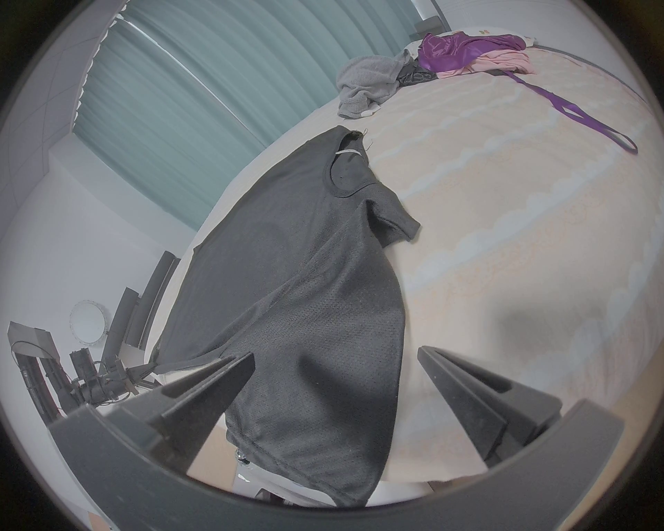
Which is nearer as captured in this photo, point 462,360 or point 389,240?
point 462,360

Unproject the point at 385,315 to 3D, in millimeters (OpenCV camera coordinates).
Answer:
(30, 28, 95)

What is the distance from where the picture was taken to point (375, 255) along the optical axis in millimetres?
108

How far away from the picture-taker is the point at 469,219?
0.315 ft

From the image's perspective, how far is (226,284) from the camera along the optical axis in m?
0.24

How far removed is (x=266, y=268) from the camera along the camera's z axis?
19.8cm

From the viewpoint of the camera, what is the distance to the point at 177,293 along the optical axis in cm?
47.7

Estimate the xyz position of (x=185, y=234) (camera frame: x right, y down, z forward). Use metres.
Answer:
(-2.014, -0.421, 2.028)

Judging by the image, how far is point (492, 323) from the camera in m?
0.07

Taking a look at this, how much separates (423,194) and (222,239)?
406 millimetres

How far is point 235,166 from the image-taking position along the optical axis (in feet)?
5.04

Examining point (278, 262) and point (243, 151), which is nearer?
point (278, 262)

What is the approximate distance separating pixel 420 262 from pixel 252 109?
178.2 centimetres

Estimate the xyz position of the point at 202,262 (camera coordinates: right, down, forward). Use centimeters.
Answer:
(-33.4, -0.7, 40.2)

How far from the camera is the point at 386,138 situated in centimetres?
20.6

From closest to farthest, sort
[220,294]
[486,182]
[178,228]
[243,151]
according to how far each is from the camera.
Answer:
[486,182], [220,294], [243,151], [178,228]

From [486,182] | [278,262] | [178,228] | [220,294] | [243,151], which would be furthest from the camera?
[178,228]

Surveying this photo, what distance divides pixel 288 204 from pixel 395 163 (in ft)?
0.50

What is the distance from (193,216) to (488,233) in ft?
9.29

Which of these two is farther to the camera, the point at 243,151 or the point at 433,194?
the point at 243,151

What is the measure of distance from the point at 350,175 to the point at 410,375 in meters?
0.19

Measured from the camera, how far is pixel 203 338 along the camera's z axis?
20.7cm
